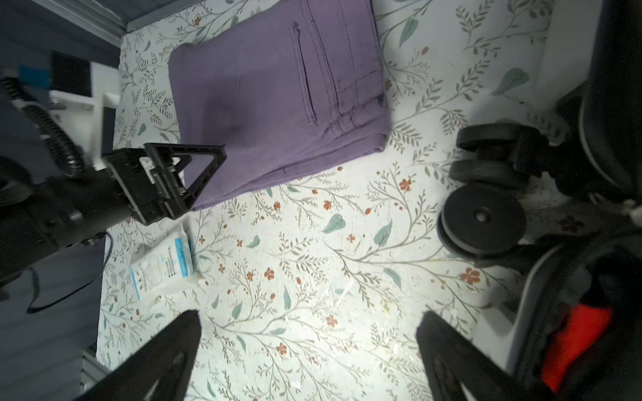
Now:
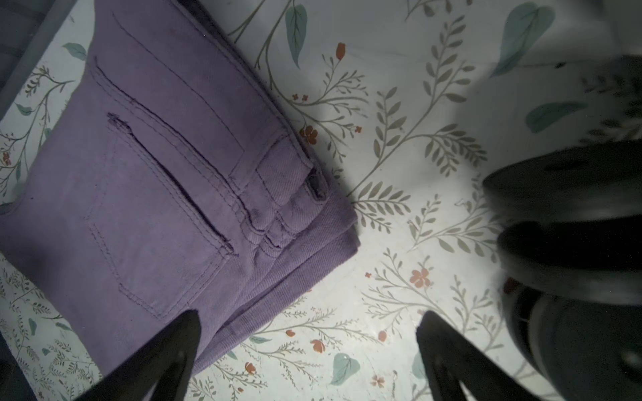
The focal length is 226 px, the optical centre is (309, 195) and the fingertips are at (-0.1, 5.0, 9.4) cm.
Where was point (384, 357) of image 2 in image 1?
[362, 225]
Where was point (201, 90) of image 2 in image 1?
[350, 32]
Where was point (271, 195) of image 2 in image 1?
[357, 95]
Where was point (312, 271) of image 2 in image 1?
[352, 150]
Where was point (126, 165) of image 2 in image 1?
[282, 53]
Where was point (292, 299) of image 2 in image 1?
[331, 165]
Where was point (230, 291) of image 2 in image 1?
[300, 143]
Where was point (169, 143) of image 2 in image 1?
[315, 51]
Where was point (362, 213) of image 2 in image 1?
[392, 137]
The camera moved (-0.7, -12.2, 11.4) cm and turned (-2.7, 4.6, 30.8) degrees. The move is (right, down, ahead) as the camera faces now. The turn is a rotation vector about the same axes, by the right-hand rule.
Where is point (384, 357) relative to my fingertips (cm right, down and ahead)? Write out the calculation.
Match in image 1: (362, 225)
Lens distortion: small
Corrected for the turn = (362, 225) rotated by (2.7, -4.6, -30.8) degrees = (349, 188)
Disparity in y = 188 - 357 = -169 px
Pixels from centre = 188 - 195 = -7 px
Depth = (focal length · move down - pixels from centre · move ahead) / disparity = (226 · (-12.2) - (-7) · 11.4) / (-169) = (-2757.2 - (-79.8)) / (-169) = -2677.4 / (-169) = 15.8 cm
Right of the camera ≈ 5.3 cm
Down from the camera ≈ 10.7 cm
From the fingertips = (right, down, depth) - fingertips = (5.3, 10.7, 15.8) - (-0.1, 5.0, 9.4) = (5.4, 5.7, 6.4) cm
Between the fingers? no
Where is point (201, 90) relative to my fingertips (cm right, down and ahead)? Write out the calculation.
Match in image 1: (350, 32)
Lens distortion: small, but non-square pixels can throw off triangulation
Depth by eye ≈ 14.3 cm
Right of the camera ≈ -6.8 cm
Down from the camera ≈ -6.3 cm
From the fingertips = (right, down, depth) - fingertips = (-6.8, -6.3, 14.3) - (-0.1, 5.0, 9.4) = (-6.7, -11.3, 4.9) cm
Between the fingers? no
